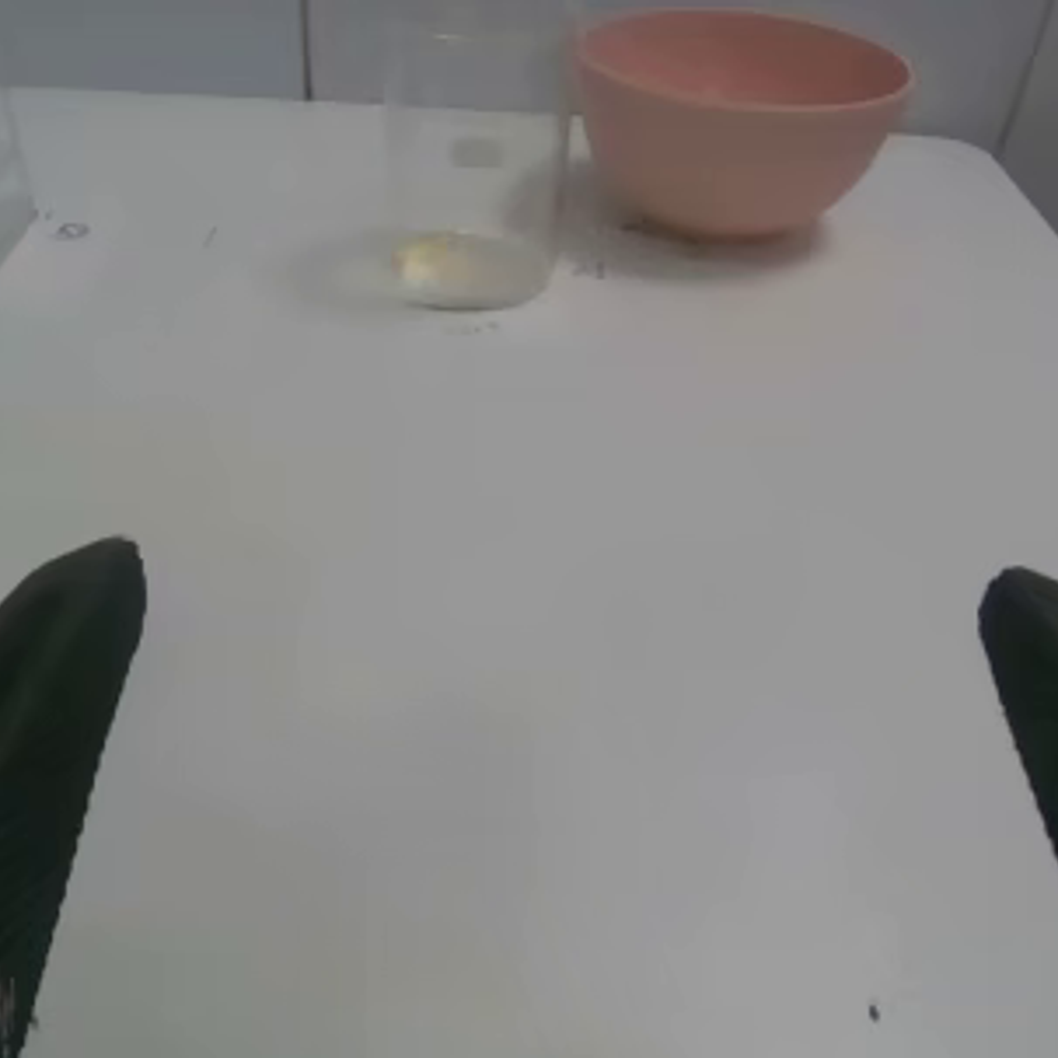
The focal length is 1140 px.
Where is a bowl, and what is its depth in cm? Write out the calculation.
Location: (748, 176)
Edges: (588, 125), (892, 125)
Size in pixels = 892 − 588 = 304 px
Actual size ≈ 12.5 cm
Distance from the camera = focal length × actual size / size in pixels = 1140 × 12.5 / 304 = 46.9 cm
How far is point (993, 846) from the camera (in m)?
0.275
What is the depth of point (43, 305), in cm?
45.8
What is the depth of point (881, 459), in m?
0.398
